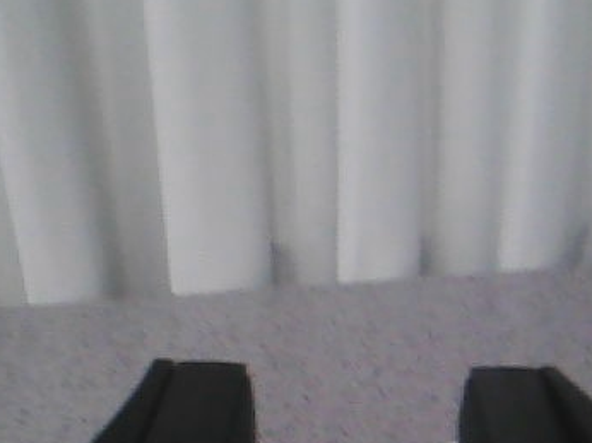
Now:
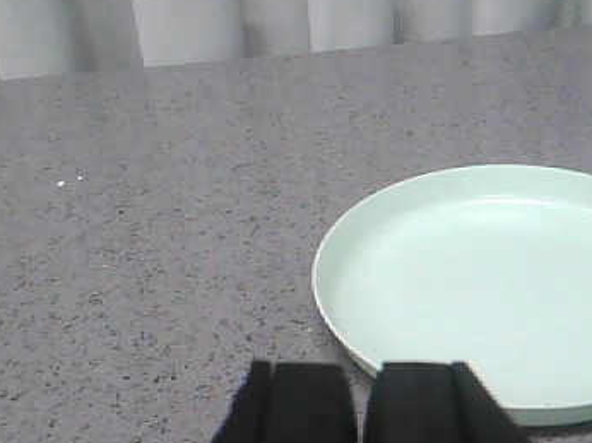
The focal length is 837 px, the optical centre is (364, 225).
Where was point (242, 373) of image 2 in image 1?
out of view
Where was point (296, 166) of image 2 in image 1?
[318, 436]
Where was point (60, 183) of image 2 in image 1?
out of view
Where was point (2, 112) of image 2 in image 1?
[28, 343]
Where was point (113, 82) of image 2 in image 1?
[140, 311]
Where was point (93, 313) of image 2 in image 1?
out of view
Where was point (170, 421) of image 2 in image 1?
out of view
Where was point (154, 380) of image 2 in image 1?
out of view
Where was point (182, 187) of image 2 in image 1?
out of view
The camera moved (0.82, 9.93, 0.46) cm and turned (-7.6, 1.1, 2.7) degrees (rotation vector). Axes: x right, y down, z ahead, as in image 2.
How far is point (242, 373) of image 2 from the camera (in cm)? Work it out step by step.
In image 1: out of view, so can't triangulate
Depth by eye ≈ 36.7 cm
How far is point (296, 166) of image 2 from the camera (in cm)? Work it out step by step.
In image 1: (318, 436)
Lens distortion: small
With the camera's turn undone = (318, 436) rotated by (7.6, -1.1, -2.7) degrees = (310, 324)
Parallax in y = 324 - 166 = 158 px
Pixels from centre = 324 - 225 = 99 px
Depth = (focal length · move down - pixels from centre · move ahead) / parallax = (837 · 9.93 - 99 · 0.46) / 158 = (8311.41 - 45.54) / 158 = 8265.87 / 158 = 52.3 cm
